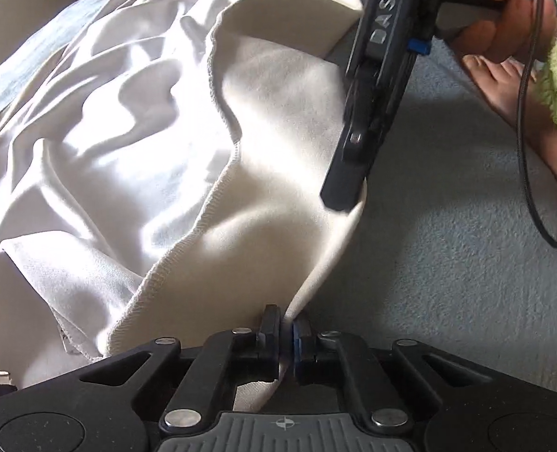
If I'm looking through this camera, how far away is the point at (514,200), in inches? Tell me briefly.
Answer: I'd estimate 6.8 inches.
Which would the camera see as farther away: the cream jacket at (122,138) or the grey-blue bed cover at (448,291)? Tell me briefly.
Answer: The more distant is the cream jacket.
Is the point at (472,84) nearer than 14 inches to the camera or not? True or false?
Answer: True
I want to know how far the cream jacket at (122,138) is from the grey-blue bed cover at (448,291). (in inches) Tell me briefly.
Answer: Close to 9.7 inches.
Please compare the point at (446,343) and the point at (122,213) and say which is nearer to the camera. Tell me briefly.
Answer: Looks like the point at (446,343).
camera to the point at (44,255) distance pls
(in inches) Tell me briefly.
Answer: Approximately 6.4 inches.
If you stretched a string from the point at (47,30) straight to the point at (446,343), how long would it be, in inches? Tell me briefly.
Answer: Best guess: 42.7 inches.
